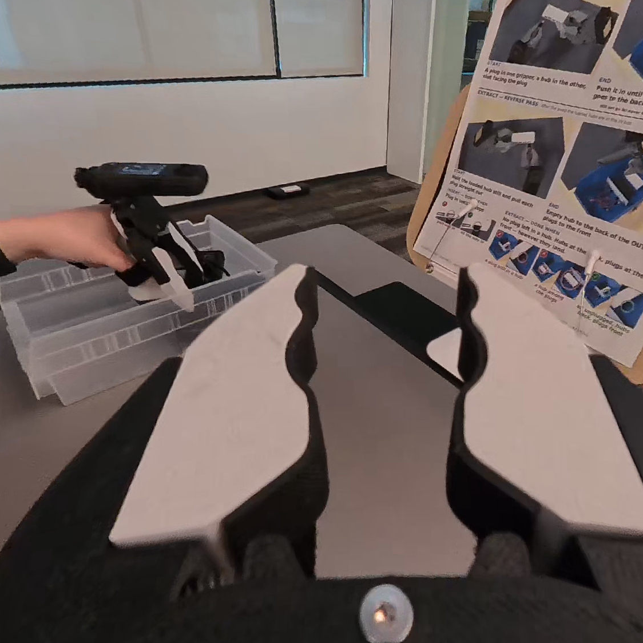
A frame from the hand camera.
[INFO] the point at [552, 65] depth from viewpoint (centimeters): 40.8
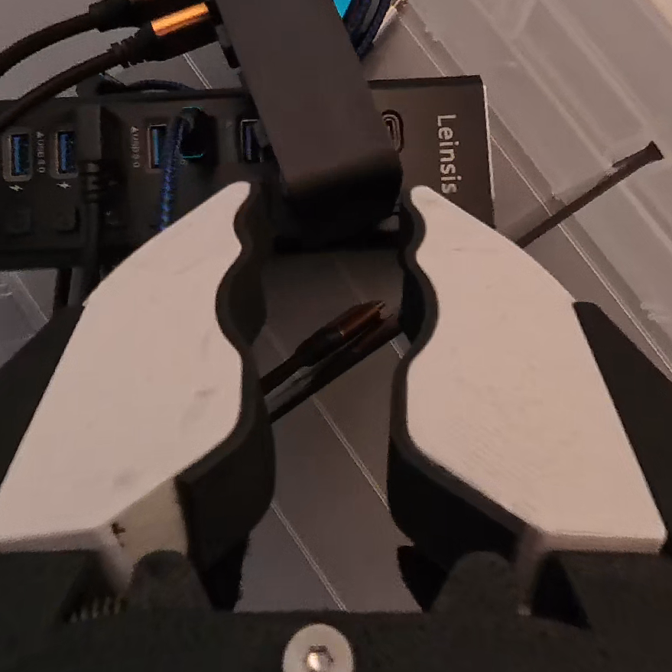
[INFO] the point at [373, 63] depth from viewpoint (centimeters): 20.3
